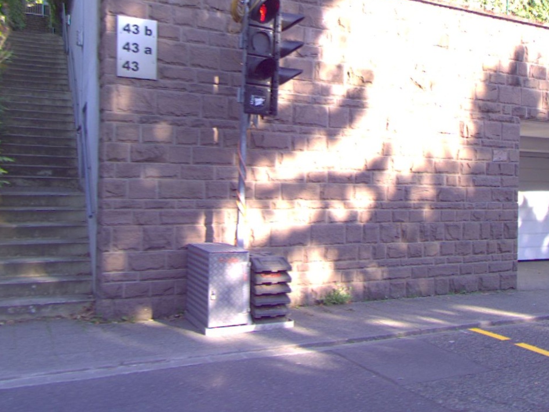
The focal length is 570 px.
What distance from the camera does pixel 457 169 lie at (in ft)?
25.8

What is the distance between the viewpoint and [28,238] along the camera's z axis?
6.85 meters

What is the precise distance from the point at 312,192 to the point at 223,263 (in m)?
1.67

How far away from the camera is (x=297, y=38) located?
22.1ft

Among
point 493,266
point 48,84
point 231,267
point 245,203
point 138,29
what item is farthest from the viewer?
point 48,84

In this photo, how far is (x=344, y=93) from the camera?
706 cm

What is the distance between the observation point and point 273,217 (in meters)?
6.71

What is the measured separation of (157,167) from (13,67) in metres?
9.09

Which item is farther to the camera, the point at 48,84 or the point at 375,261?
the point at 48,84

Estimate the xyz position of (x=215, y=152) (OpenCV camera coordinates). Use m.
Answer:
(-0.64, -0.57, 6.38)

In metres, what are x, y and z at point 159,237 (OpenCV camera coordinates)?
(-1.21, 0.31, 6.17)

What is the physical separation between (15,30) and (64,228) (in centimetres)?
1062

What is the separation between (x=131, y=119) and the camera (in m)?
6.02

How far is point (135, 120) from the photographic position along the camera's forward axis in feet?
19.8

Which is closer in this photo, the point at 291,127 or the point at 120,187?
the point at 120,187

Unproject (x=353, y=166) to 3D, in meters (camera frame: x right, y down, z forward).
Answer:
(1.00, -0.48, 7.17)

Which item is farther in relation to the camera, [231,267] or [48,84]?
[48,84]

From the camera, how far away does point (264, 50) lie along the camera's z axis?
573 cm

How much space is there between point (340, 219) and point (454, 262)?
197 cm

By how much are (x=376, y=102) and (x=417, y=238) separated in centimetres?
187

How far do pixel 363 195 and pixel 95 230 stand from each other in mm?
3222

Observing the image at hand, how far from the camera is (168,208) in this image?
6.24 metres

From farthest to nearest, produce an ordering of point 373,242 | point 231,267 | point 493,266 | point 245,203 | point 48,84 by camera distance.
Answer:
point 48,84, point 493,266, point 373,242, point 245,203, point 231,267
